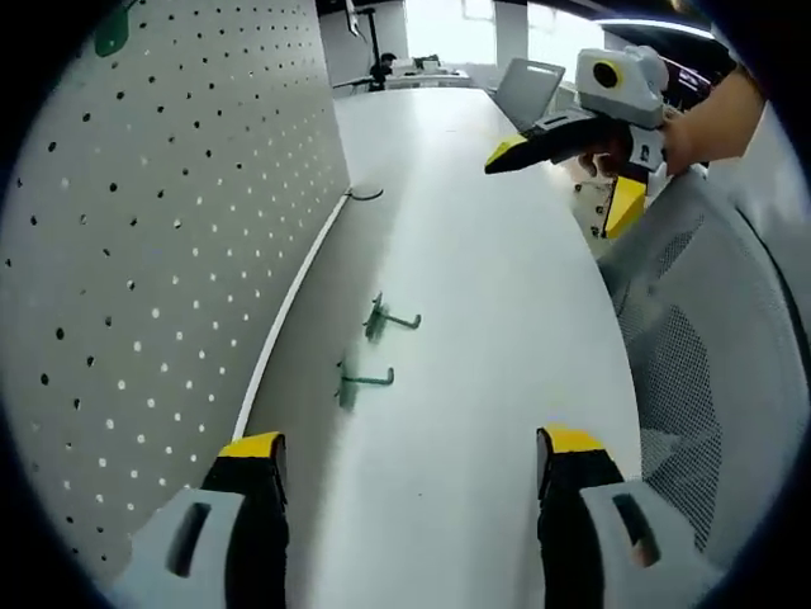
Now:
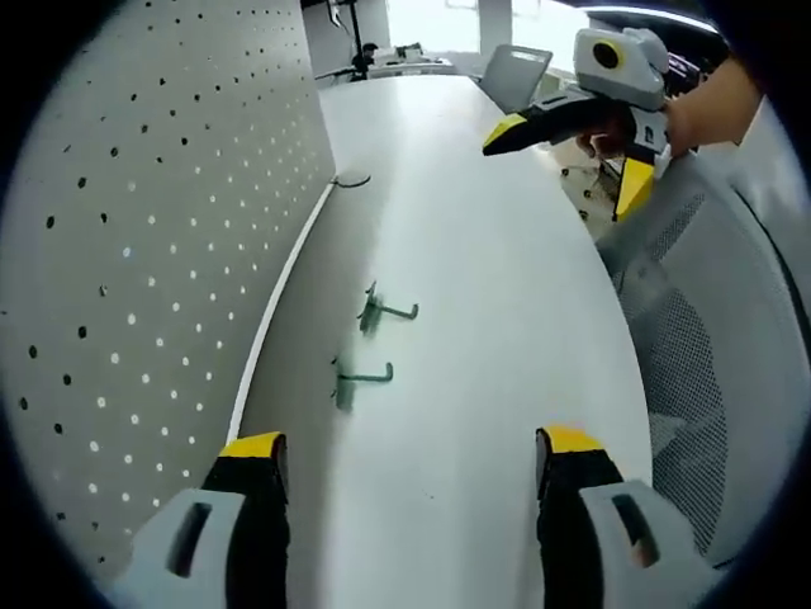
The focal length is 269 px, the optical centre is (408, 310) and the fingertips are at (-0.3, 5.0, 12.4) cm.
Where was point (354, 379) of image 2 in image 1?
[358, 381]
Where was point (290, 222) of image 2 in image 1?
[304, 233]
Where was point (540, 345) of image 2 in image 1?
[537, 357]
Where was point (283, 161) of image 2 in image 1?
[299, 175]
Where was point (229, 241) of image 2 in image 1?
[247, 248]
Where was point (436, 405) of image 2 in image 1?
[434, 409]
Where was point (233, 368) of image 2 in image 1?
[244, 367]
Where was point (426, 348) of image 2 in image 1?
[429, 355]
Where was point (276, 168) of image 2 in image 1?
[293, 180]
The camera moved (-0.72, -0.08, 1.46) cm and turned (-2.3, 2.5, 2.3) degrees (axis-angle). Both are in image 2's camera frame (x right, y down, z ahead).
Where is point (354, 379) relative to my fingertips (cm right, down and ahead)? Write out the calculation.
Same point in image 1: (358, 381)
Lens distortion: small
Corrected for the turn = (358, 381) rotated by (2.3, -2.5, -2.3) degrees = (349, 372)
Parallax in y = 372 − 379 = -7 px, too small to triangulate
Depth ≈ 19.4 cm
Right of the camera ≈ -4.0 cm
Down from the camera ≈ 5.2 cm
Offset = (right, down, depth) − fingertips = (-4.0, 5.2, 19.4) − (-0.3, 5.0, 12.4) = (-3.7, 0.2, 7.0) cm
Would closing now pinch that exact spot? no
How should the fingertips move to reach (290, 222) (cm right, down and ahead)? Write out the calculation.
Same point in image 1: (304, 233)
Lens distortion: too large to triangulate
Depth ≈ 26.4 cm
Right of the camera ≈ -13.0 cm
Down from the camera ≈ -9.6 cm
Offset = (right, down, depth) − fingertips = (-13.0, -9.6, 26.4) − (-0.3, 5.0, 12.4) = (-12.7, -14.6, 14.0) cm
Would closing now pinch that exact spot? no
